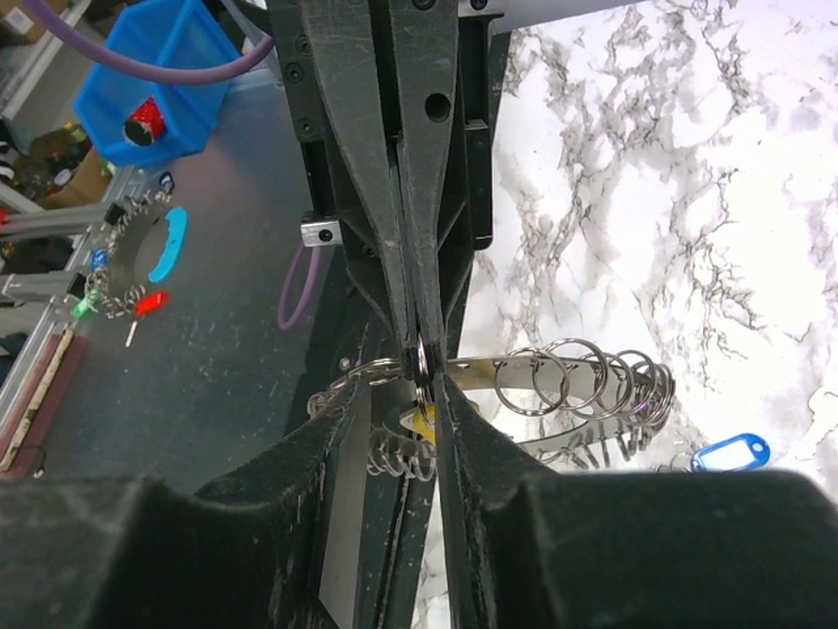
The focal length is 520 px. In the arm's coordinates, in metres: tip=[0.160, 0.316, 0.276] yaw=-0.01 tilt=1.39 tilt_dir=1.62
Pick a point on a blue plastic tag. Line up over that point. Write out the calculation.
Blue plastic tag: pixel (746, 451)
Going straight down, the gripper lands at: (401, 385)
Gap right in the picture ≈ 0.141 m
Gap up in the picture ≈ 0.029 m (measured parallel to the ground, though from here the point appears below the landing spot)
Picture right, in the arm's axes = (cos(yaw), sin(yaw)) = (cos(-0.01), sin(-0.01)) = (1.000, -0.010)
Picture up, in the arm's axes = (-sin(yaw), cos(yaw)) = (0.010, 1.000)
Move = gap right · picture right + gap up · picture up = 0.141 · (1.000, -0.010) + 0.029 · (0.010, 1.000) = (0.141, 0.028) m
Target = tip + move = (0.160, 0.316) + (0.141, 0.028) = (0.301, 0.344) m
Distance to move = √(0.141² + 0.028²) = 0.144 m
Lined up to begin with (within 0.02 m)? 0.144 ≥ 0.02, so no
